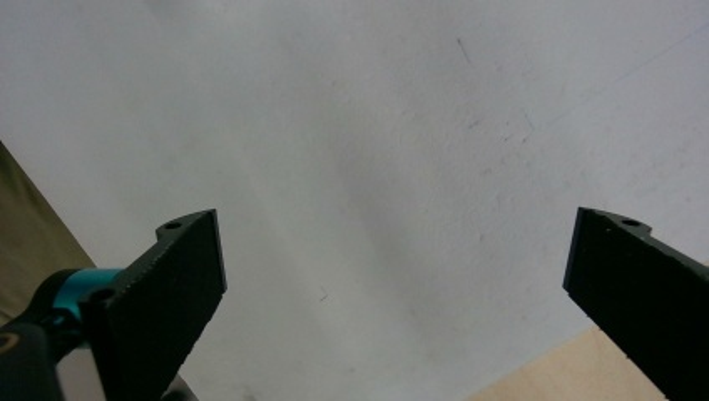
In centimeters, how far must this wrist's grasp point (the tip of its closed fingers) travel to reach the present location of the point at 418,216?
9.7

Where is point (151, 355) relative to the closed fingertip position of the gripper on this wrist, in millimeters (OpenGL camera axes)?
(-47, -23, 44)

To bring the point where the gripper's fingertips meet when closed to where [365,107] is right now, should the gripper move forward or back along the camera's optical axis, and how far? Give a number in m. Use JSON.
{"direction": "forward", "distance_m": 0.084}

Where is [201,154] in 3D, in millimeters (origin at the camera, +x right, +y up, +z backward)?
(-83, 25, -197)

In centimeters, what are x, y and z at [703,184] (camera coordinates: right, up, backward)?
(19.9, 0.9, -20.6)

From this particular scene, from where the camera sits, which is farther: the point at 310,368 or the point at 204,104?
the point at 310,368

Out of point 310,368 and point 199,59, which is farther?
point 310,368

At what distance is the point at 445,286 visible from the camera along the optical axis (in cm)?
21.1

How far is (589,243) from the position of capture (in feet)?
0.295

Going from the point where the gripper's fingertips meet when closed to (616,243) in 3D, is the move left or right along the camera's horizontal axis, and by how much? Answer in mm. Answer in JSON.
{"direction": "right", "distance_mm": 50}

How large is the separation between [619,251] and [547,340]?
0.538 feet

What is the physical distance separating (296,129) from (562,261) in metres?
0.170

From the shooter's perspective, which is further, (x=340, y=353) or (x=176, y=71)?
(x=340, y=353)

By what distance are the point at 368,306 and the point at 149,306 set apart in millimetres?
156

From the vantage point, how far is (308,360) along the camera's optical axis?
0.214m

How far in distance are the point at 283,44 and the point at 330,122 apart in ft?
0.156

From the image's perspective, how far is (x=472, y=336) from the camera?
215mm

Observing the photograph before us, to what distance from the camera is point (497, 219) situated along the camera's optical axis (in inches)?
8.12

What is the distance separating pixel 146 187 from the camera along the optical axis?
0.652 feet

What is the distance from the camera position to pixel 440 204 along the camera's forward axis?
0.670ft

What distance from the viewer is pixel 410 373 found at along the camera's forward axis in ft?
0.711

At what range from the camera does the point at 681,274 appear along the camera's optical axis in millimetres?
65

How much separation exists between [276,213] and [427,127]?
0.313ft

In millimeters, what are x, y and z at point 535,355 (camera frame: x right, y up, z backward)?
(109, -93, -217)

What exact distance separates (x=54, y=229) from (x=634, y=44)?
341mm
